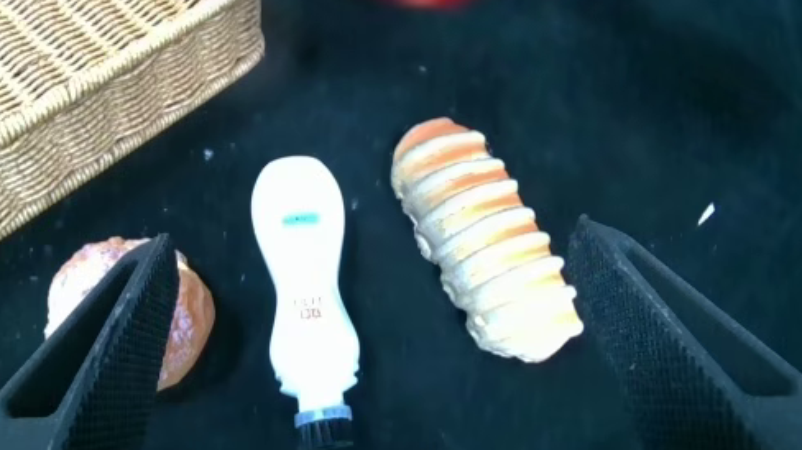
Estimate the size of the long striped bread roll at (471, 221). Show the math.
Physical size: about 14.5 cm
Edge pixels: (415, 127), (551, 355)
Apparent size = sqrt((551 - 415)^2 + (355 - 127)^2) = 265 px
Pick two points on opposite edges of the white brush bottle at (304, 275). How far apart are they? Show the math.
Physical size: about 14.8 cm
Edge pixels: (292, 156), (323, 448)
Apparent size = sqrt((323 - 292)^2 + (448 - 156)^2) = 294 px
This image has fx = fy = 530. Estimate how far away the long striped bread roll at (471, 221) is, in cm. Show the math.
Distance = focal length * physical size / apparent size = 530 * 14.5 / 265 = 29.0 cm
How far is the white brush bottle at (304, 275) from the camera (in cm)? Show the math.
Distance = focal length * physical size / apparent size = 530 * 14.8 / 294 = 26.7 cm
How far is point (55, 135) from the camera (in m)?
0.258
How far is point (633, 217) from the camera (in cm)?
33.3
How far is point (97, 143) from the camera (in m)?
0.286
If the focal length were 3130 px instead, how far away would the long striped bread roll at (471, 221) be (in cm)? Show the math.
Distance = focal length * physical size / apparent size = 3130 * 14.5 / 265 = 171.3 cm
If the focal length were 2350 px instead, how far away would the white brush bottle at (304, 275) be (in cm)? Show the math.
Distance = focal length * physical size / apparent size = 2350 * 14.8 / 294 = 118.3 cm
